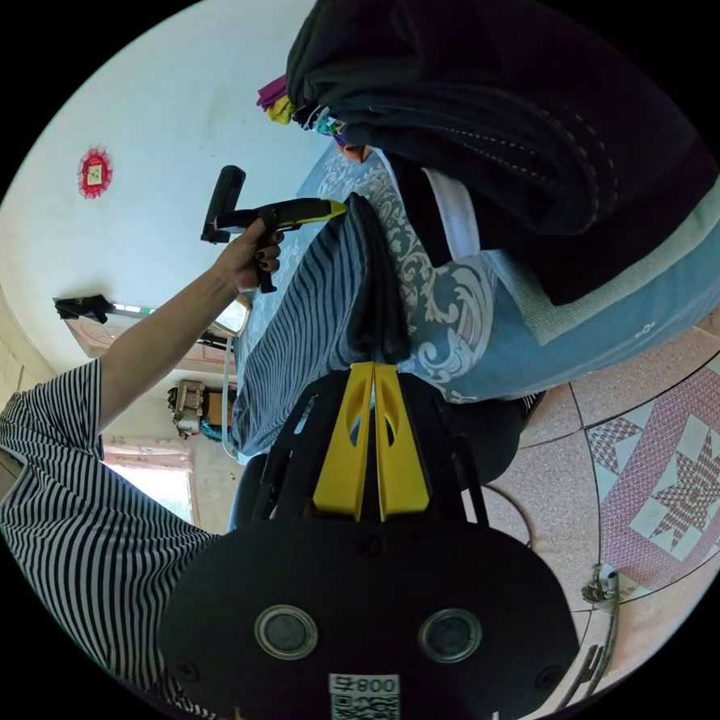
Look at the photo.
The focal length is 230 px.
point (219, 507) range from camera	2.817 meters
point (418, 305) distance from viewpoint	0.240 meters
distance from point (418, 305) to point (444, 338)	0.054 meters
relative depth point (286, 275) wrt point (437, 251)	0.700 meters
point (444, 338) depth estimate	0.209 meters
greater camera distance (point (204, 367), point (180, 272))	Point (204, 367)
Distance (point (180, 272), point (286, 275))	1.046 meters
